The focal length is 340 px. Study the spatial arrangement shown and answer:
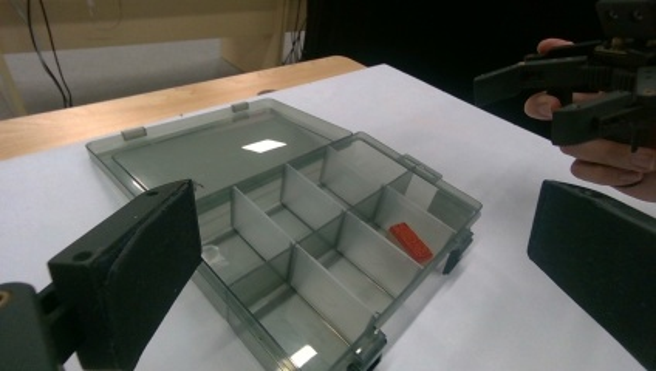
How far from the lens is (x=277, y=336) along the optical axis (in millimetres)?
199

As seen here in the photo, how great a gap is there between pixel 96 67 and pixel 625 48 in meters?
2.26

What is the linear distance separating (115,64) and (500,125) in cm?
212.8

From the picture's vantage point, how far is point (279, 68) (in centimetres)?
57.1

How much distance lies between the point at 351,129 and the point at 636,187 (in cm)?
27.3

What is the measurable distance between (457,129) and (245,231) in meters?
0.35

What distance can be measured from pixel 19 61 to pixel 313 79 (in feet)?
6.47

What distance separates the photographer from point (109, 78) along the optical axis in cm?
177.9

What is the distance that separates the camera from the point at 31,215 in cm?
23.2

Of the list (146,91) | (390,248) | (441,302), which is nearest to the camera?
(390,248)

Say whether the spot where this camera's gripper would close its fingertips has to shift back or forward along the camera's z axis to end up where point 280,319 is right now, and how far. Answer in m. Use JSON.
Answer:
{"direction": "forward", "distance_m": 0.096}

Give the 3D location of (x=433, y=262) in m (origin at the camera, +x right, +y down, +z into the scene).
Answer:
(0.068, 0.049, 0.214)

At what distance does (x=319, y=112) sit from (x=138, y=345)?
38.6cm

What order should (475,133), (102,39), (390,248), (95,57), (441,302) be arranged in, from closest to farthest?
1. (390,248)
2. (441,302)
3. (475,133)
4. (102,39)
5. (95,57)

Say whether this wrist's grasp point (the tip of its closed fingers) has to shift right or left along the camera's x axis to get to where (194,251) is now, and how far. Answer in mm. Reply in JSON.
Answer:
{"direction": "left", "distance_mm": 46}

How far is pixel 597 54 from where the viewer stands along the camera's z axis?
24.7 centimetres

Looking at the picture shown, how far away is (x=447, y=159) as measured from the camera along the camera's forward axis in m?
0.40

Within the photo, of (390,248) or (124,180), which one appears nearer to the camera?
(390,248)

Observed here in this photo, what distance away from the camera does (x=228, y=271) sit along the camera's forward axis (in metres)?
0.23

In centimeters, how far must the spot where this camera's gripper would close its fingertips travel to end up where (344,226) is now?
13.1

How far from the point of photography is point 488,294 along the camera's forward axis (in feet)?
0.83

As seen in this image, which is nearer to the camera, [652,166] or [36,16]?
[652,166]

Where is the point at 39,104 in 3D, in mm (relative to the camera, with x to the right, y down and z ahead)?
(-1264, -357, 1460)

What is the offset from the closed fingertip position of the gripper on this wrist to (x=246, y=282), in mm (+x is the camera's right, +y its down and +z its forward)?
(-55, 51, 73)

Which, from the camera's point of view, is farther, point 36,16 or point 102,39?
point 102,39

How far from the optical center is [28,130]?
33.1cm

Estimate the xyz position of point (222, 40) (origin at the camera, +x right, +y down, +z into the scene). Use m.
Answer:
(-0.704, -0.965, 2.226)
